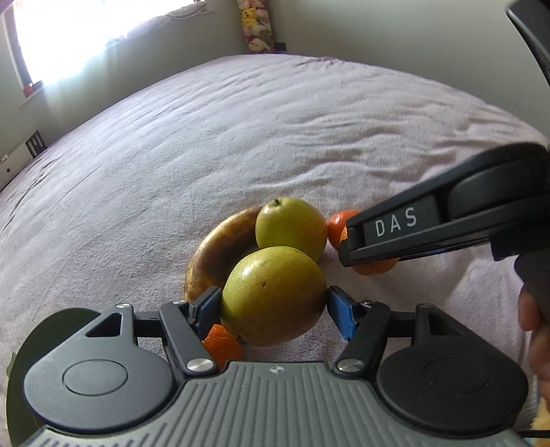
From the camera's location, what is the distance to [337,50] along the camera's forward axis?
1555 mm

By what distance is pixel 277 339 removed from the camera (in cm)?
12.7

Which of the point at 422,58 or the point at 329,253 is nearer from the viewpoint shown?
the point at 329,253

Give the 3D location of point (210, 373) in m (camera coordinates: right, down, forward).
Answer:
(-0.018, 0.039, 0.060)

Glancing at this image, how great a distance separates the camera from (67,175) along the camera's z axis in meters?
0.554

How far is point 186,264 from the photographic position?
10.47 inches

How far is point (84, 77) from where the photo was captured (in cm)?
129.9

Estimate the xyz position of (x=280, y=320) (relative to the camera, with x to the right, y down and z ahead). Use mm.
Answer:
(2, 44, 122)

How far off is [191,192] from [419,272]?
11.81 inches

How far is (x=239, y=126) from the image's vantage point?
0.466 metres

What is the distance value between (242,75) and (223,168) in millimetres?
632

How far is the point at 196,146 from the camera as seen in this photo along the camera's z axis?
446 mm

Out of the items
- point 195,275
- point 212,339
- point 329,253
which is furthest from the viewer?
point 329,253

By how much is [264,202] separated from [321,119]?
227mm

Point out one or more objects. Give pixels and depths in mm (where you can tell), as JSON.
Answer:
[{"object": "large green pear", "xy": [273, 295], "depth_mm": 121}, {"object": "browned banana", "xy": [220, 250], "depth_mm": 232}, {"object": "bright window", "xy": [86, 31]}, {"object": "small orange", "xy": [221, 344], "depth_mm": 170}]

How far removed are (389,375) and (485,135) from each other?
0.531 metres

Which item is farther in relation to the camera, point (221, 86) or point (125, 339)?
point (221, 86)

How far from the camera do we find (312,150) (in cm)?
35.9
